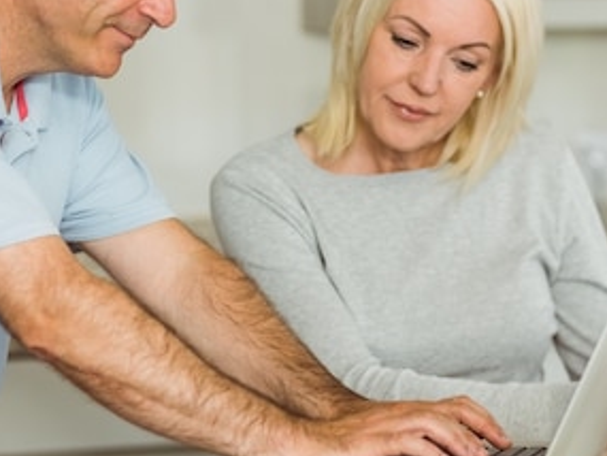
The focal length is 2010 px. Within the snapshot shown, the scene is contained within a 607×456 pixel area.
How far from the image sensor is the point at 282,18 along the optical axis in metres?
3.92

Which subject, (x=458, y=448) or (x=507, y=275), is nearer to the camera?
(x=458, y=448)

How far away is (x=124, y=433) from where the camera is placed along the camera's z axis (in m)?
3.43

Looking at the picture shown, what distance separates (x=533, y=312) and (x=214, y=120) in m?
1.65

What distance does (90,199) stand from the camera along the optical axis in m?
2.13

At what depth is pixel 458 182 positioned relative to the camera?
7.97 ft

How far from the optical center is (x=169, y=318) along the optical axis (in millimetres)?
2151

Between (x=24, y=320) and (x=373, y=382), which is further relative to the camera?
(x=373, y=382)

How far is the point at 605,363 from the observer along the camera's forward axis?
165cm

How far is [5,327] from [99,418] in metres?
1.65

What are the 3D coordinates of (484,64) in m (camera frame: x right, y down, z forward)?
(0.22, -0.19, 2.40)

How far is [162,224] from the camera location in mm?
2189

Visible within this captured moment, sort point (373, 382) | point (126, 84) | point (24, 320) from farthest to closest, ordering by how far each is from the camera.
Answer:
1. point (126, 84)
2. point (373, 382)
3. point (24, 320)

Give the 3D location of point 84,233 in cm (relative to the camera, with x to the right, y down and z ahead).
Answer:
(-24, 1, 216)

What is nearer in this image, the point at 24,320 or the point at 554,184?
the point at 24,320

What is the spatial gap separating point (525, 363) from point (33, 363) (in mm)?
1235

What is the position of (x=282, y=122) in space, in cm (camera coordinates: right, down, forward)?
(-4, -21, 393)

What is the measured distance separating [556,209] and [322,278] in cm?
32

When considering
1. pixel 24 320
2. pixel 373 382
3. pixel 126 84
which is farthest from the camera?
pixel 126 84

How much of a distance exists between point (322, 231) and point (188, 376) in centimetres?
62

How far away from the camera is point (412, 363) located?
230 cm

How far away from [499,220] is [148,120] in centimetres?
157

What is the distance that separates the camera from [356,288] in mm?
2332
